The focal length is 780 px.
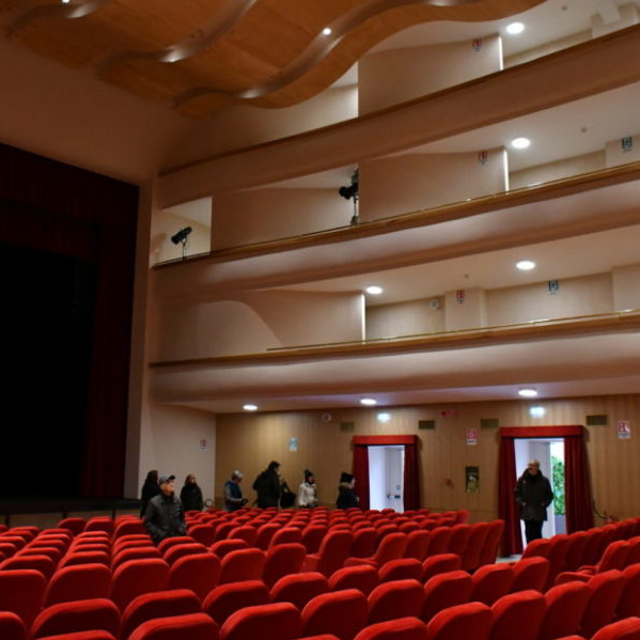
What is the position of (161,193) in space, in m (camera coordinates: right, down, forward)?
(-3.74, -2.98, 18.40)

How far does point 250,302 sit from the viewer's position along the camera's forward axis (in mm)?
17482

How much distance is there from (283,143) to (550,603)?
1374 centimetres

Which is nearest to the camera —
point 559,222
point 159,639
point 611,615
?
point 159,639

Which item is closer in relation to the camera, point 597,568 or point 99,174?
point 597,568

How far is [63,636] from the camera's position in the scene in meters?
2.86

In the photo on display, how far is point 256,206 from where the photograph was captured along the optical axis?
17.9 m

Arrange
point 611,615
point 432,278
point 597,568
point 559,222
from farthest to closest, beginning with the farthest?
point 432,278
point 559,222
point 597,568
point 611,615

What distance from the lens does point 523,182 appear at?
16.4m

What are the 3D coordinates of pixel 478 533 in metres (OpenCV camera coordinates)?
(1.77, 2.40, 8.79)

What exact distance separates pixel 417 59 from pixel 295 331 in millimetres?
6413

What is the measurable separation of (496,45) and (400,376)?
22.9ft

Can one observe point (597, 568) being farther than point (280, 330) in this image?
No

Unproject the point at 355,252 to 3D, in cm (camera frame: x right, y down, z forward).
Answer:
(69, -132, 1523)

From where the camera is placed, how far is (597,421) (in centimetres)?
1390

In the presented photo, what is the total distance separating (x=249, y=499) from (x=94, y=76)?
397 inches

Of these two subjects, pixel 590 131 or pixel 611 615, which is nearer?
pixel 611 615

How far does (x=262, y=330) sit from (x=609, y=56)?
8985mm

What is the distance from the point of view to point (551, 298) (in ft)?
51.4

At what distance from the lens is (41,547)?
6790 mm

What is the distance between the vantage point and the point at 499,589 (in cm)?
492

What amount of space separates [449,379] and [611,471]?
10.6 feet

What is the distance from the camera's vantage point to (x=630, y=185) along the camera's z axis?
11.9 m
